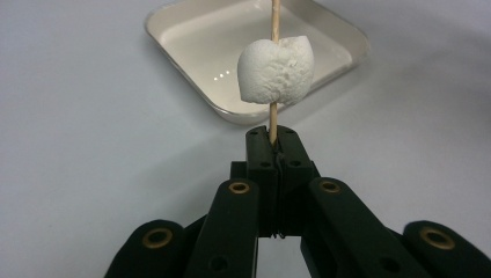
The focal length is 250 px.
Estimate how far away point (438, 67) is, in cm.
22.0
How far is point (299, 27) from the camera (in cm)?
24.5
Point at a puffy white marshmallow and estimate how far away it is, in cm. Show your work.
Location: (276, 70)
Opposite edges: (237, 70), (313, 70)
Span in the image = 313 − 237 = 76 px
Actual span ≈ 3.1 cm
Depth = focal length × actual span ÷ span in the image = 250 × 3.1 ÷ 76 = 10.2 cm
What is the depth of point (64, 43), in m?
0.23
